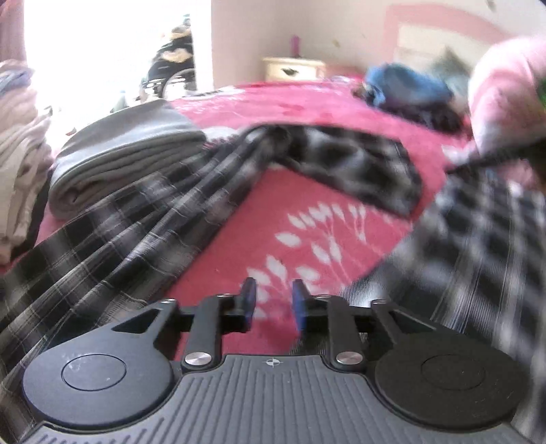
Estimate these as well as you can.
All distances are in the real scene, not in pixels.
Prompt: Calculate the distance from the point at (147, 238) to the point at (491, 188).
Response: 44 centimetres

Prompt: which is nearer, the point at (147, 238) or the point at (440, 172)
Response: the point at (147, 238)

Prompt: Does the point at (270, 209) fall at a range of less than 42 centimetres from the camera?
Response: yes

Prompt: Farther one, the point at (491, 188) or the point at (432, 328)?
Response: the point at (491, 188)

Prompt: I need the actual distance from the point at (440, 172) to the point at (270, 209), not the on-screen one.
Response: 28 centimetres

Prompt: What's farther from the viewpoint: the point at (314, 240) or the point at (92, 342)?
Response: the point at (314, 240)

